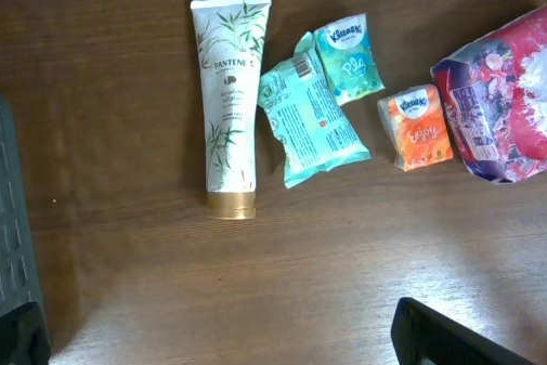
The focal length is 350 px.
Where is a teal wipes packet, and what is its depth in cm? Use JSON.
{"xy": [313, 130], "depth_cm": 32.8}
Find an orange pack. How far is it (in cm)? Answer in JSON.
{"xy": [409, 109], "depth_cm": 33.7}
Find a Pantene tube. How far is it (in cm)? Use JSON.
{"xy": [229, 20], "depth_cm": 32.8}
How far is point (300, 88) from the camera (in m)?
0.324
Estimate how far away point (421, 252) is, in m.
0.389
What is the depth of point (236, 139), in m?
0.320
